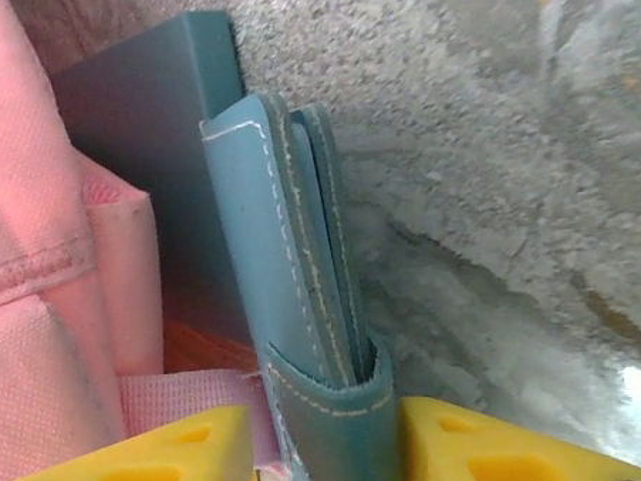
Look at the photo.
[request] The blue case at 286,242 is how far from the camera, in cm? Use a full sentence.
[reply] From the lens, the blue case at 286,242 is about 7.9 cm away.
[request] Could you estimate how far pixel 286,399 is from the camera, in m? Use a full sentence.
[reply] In camera coordinates, pixel 286,399 has a depth of 0.088 m.
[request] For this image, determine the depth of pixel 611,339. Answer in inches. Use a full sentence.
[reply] In camera coordinates, pixel 611,339 has a depth of 3.9 in.
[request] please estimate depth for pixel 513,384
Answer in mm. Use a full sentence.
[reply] The camera sees pixel 513,384 at a depth of 117 mm.
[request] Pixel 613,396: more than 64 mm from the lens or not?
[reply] Yes
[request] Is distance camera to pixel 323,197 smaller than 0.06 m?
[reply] No
